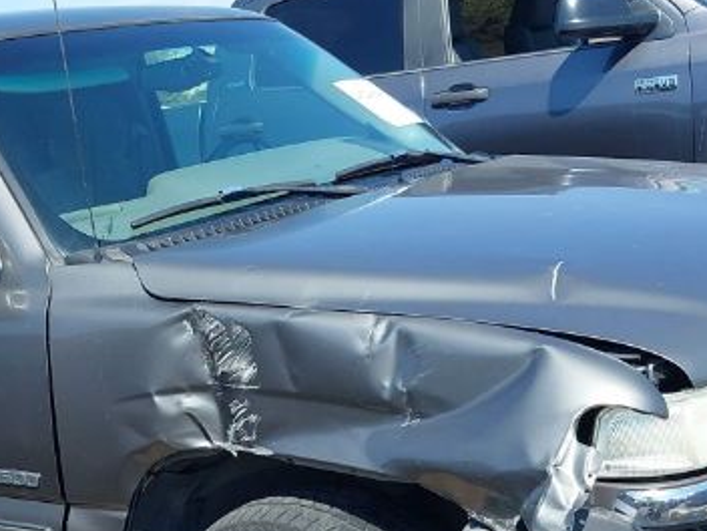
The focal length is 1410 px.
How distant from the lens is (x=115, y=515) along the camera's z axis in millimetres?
3130

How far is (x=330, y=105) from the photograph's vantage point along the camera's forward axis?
4151 mm

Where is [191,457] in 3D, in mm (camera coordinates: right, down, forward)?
(-344, 410, 2994)

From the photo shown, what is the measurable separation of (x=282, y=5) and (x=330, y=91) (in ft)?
11.7

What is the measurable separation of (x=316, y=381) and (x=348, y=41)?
495cm

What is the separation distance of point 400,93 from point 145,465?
445 centimetres

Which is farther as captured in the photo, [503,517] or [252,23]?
[252,23]

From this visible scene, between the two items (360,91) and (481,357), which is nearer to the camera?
(481,357)

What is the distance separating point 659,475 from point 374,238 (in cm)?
86

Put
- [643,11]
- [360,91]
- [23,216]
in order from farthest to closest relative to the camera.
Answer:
[643,11] > [360,91] > [23,216]

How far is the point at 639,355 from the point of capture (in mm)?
2561

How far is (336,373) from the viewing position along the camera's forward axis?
2.72 metres

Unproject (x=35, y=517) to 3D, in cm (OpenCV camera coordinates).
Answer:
(-75, 60, 326)

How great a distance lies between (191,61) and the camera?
4073 millimetres

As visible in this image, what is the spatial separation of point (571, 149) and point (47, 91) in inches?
142

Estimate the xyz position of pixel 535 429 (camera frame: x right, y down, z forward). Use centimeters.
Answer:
(31, 28, 247)

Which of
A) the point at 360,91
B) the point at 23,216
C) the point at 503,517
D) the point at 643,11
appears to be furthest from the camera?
the point at 643,11

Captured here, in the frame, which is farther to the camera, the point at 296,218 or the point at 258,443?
the point at 296,218

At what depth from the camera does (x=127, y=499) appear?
310 centimetres

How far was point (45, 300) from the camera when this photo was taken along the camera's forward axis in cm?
318

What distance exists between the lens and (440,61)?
7190mm

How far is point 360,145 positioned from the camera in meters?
3.98

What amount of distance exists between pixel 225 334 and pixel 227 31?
65.8 inches
